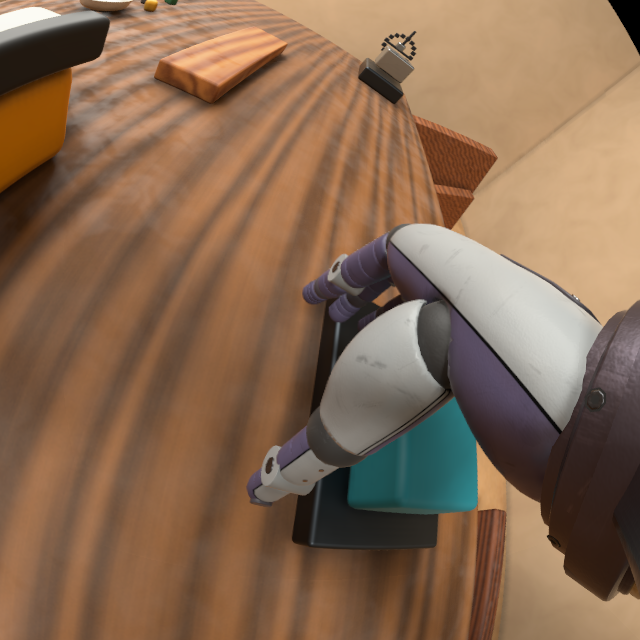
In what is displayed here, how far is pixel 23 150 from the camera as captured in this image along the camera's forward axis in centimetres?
14.0

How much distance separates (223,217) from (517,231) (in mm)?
2792

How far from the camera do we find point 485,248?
0.089 meters

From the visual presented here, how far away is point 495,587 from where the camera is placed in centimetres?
94.6

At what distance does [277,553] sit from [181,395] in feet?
0.379

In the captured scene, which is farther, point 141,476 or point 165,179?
point 165,179

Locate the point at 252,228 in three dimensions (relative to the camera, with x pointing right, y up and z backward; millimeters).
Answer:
(-59, 80, -278)

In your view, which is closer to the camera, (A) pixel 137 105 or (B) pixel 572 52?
(A) pixel 137 105

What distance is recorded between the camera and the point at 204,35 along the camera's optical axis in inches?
16.78

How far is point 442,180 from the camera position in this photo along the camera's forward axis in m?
1.916

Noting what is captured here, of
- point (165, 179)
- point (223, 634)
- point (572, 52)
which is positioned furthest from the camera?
point (572, 52)

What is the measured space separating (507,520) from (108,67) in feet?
7.810

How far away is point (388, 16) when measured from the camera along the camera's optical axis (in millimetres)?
1762

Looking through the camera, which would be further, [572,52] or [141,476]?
[572,52]

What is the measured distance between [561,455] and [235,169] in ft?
1.100

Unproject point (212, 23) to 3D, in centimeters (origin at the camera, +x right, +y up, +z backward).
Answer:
(-22.9, 63.1, -47.7)

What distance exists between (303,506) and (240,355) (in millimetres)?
108

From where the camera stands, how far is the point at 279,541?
173mm

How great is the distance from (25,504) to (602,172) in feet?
10.013

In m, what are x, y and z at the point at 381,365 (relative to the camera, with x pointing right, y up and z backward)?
(0.016, -0.012, -0.084)

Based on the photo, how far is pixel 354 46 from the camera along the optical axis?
2023mm

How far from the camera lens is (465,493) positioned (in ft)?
0.576

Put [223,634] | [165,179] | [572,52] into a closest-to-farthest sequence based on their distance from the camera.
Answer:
[223,634]
[165,179]
[572,52]
